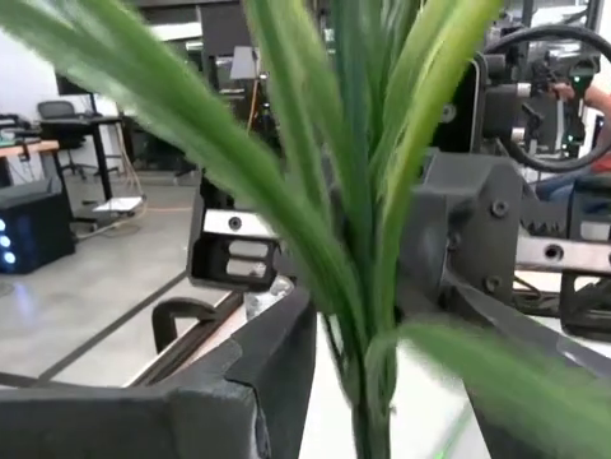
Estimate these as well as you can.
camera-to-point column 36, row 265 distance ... 3.17 metres
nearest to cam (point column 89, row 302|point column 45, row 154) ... Point column 89, row 302
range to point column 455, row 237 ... 0.14 metres
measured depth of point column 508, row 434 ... 0.07 metres
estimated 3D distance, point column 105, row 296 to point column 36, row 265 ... 0.83 metres
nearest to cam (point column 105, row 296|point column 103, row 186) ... Point column 105, row 296
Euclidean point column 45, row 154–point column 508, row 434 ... 4.13 metres
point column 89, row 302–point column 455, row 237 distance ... 2.89 metres
